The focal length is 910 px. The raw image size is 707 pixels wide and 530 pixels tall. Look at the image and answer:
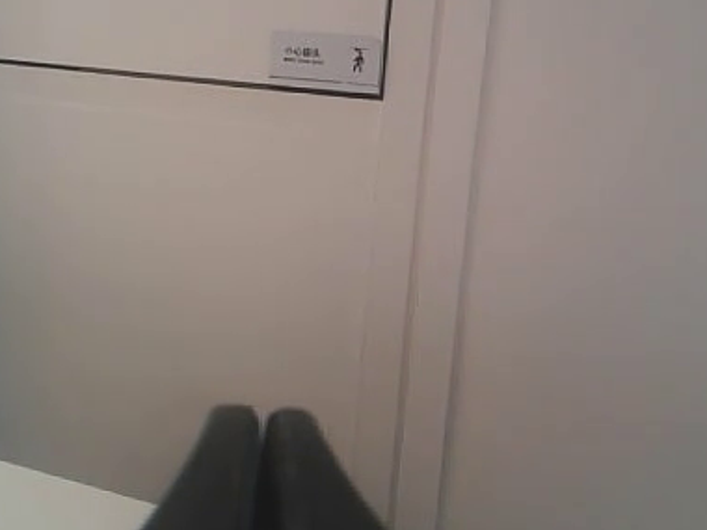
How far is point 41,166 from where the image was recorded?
54.48 inches

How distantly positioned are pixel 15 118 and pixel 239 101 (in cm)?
39.8

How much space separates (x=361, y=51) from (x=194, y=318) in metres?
0.470

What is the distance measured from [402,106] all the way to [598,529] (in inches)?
22.11

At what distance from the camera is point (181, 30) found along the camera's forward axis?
124.4 centimetres

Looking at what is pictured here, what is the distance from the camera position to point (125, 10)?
1266 mm

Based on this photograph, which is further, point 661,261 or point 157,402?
point 157,402

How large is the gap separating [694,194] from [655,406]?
24.9cm

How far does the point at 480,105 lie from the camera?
1.096 m

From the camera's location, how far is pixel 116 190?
4.419 feet

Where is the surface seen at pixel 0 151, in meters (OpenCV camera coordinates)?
(-0.559, -0.180, 1.406)

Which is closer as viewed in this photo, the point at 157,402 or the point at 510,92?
the point at 510,92

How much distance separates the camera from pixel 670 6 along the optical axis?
3.271 ft

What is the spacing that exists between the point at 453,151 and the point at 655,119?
22.5cm

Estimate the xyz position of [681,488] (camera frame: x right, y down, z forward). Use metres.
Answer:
(0.372, 0.254, 1.119)

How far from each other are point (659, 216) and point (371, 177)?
341mm

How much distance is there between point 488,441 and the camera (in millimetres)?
1192

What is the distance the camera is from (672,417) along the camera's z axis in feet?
3.615

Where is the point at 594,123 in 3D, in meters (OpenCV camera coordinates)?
(0.266, -0.158, 1.052)

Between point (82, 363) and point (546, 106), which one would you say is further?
point (82, 363)

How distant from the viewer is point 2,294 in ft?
4.894
